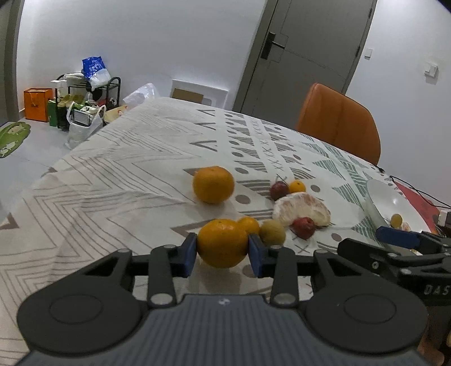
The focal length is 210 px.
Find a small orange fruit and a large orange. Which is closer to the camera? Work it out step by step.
Small orange fruit: pixel (213, 183), depth ≈ 21.3 cm
Large orange: pixel (221, 240), depth ≈ 13.6 cm
Comparison: 13.6 < 21.3
Closer to the camera: large orange
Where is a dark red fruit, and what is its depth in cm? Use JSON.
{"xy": [304, 226], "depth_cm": 21.9}
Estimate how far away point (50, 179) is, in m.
0.177
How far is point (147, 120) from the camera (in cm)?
35.1
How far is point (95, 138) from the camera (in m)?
0.265
